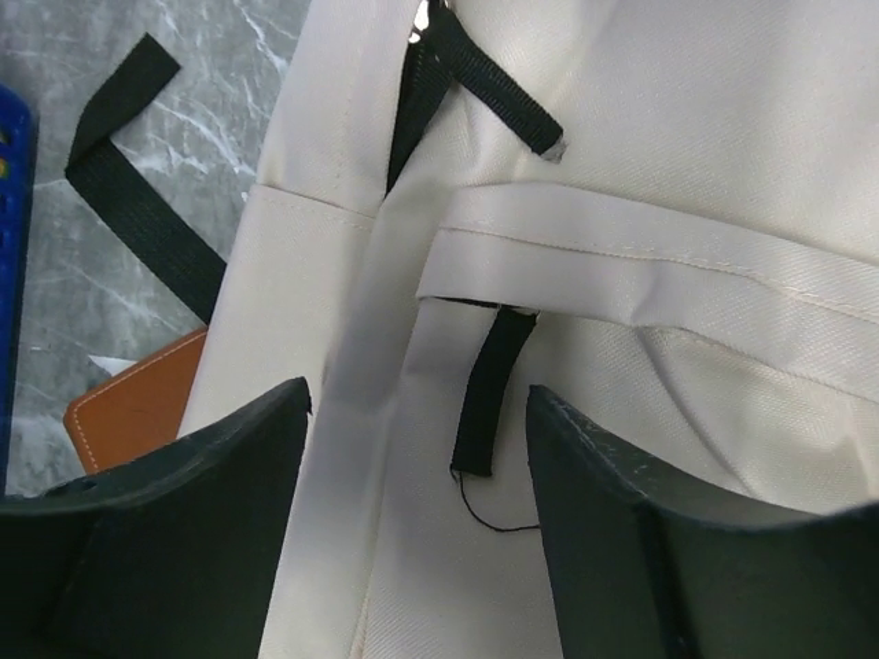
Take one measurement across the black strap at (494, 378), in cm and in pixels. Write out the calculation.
Physical size ≈ 4.4 cm
Edge pixels: (467, 472), (514, 310)
Size in the image = √((514 − 467)² + (472 − 310)²) = 169 px
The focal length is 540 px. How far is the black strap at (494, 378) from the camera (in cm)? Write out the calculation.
Distance from the camera = focal length × physical size / size in the image = 540 × 4.4 / 169 = 14.1 cm
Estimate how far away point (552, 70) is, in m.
0.15
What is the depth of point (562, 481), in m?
0.11
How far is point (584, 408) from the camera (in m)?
0.14
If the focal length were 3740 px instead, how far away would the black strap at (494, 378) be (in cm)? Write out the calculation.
Distance from the camera = focal length × physical size / size in the image = 3740 × 4.4 / 169 = 97.4 cm
